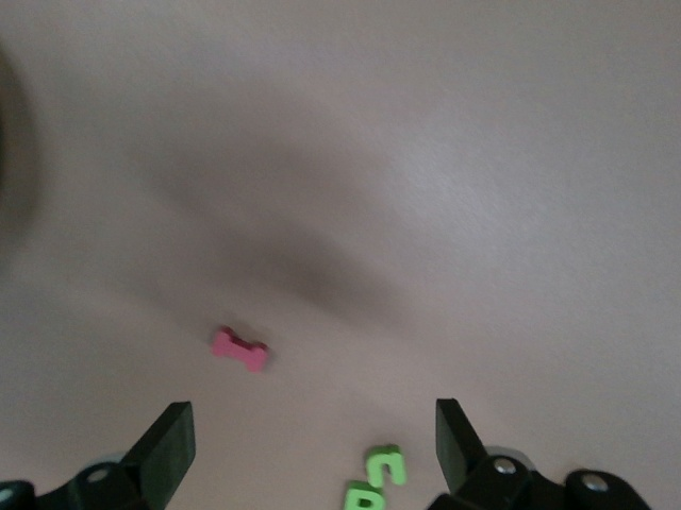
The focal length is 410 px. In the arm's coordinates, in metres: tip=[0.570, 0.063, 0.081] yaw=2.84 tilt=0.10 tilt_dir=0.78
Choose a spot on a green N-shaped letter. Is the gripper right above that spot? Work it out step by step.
Green N-shaped letter: pixel (381, 456)
Spot straight below the gripper: (330, 325)
Error right in the picture ≈ 0.031 m
Error up in the picture ≈ -0.088 m
Picture right, in the arm's axes = (cos(yaw), sin(yaw)) = (cos(2.84), sin(2.84)) = (-0.955, 0.297)
Picture up, in the arm's axes = (-sin(yaw), cos(yaw)) = (-0.297, -0.955)
Move = error right × picture right + error up × picture up = 0.031 × (-0.955, 0.297) + (-0.088) × (-0.297, -0.955) = (-0.003, 0.093) m
New position = tip + move = (0.570, 0.063) + (-0.003, 0.093) = (0.567, 0.156) m
Length of the move = √((-0.003)² + 0.093²) = 0.093 m
Lined up (within 0.02 m)? 0.093 ≥ 0.02, so no
